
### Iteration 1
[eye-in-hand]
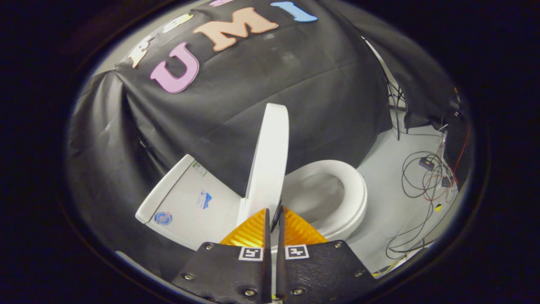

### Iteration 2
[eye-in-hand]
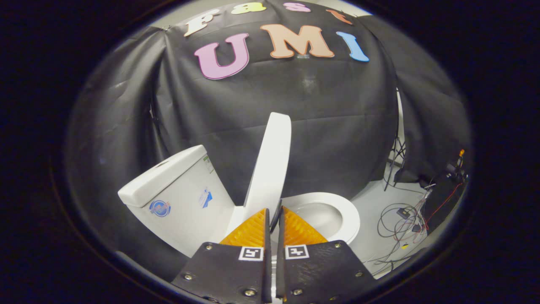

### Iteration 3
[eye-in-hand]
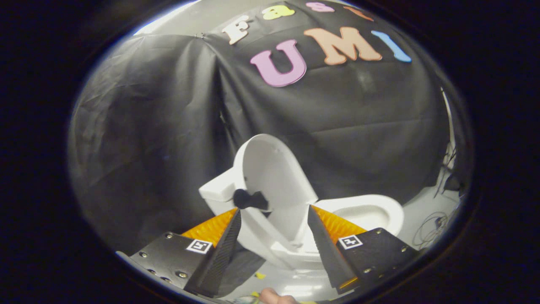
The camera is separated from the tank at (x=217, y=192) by 12.5 in.
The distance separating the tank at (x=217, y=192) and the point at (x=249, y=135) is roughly 21.8 in.
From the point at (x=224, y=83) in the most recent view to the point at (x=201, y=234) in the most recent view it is 37.0 in.
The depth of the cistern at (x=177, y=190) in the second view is 10.9 in.
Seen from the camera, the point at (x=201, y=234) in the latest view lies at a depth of 3.3 in.
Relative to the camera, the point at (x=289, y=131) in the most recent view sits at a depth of 32.1 in.
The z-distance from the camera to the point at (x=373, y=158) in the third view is 25.5 in.
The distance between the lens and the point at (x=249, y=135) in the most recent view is 31.9 in.
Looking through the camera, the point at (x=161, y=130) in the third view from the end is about 24.3 in away.
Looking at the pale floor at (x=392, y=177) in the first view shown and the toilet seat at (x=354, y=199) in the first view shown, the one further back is the pale floor.
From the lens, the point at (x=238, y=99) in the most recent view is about 30.8 in away.
